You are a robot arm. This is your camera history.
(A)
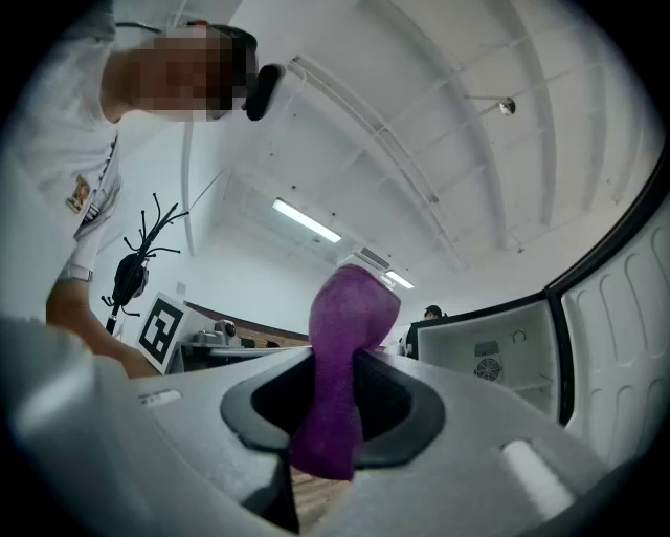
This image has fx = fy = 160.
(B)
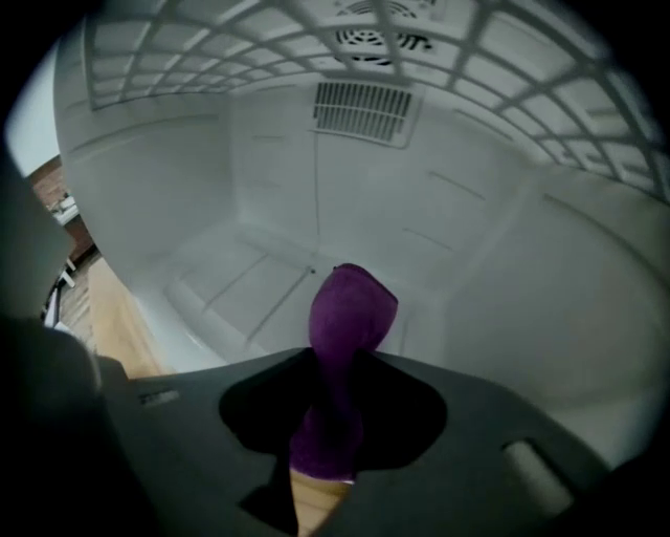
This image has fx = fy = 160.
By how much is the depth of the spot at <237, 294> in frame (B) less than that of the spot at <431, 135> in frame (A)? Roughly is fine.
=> 1.4 metres.
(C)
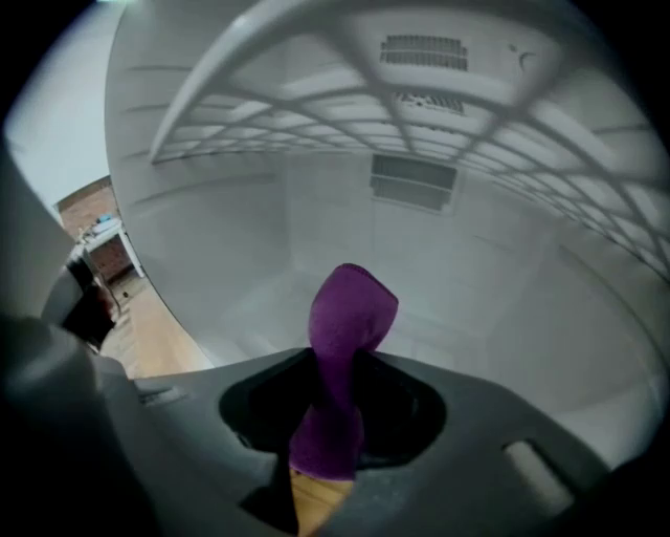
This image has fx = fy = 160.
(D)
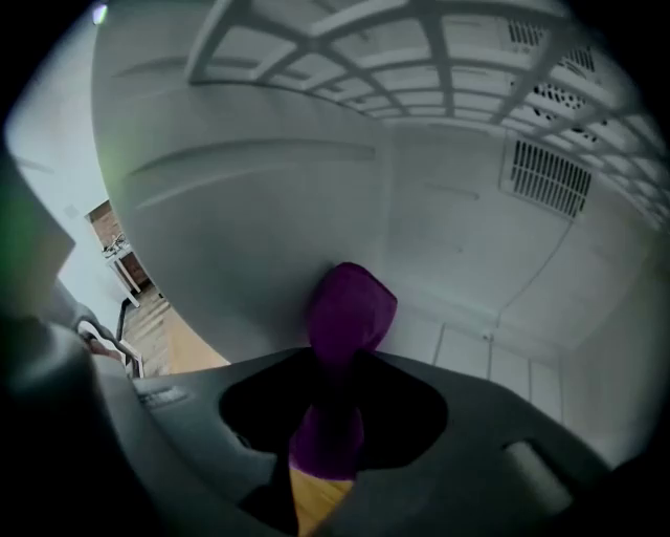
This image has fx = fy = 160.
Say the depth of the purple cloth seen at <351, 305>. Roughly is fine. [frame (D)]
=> About 0.1 metres.
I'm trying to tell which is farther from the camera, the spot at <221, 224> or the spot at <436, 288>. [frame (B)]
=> The spot at <221, 224>.
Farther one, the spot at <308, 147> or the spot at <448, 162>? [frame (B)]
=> The spot at <308, 147>.
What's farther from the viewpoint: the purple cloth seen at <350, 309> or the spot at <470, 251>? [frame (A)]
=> The spot at <470, 251>.
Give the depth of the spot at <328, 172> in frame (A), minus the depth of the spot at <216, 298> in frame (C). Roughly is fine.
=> 2.1 metres.
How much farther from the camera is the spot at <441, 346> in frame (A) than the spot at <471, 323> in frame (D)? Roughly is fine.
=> 0.4 metres.
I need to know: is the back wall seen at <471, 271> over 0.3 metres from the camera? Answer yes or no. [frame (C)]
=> No.
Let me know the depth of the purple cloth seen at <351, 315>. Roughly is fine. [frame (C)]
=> About 0.1 metres.
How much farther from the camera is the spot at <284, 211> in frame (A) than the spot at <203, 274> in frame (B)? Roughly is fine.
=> 2.1 metres.
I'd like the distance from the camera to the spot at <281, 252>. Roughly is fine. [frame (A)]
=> About 3.6 metres.
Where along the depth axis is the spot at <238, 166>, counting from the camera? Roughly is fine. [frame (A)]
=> About 1.9 metres.
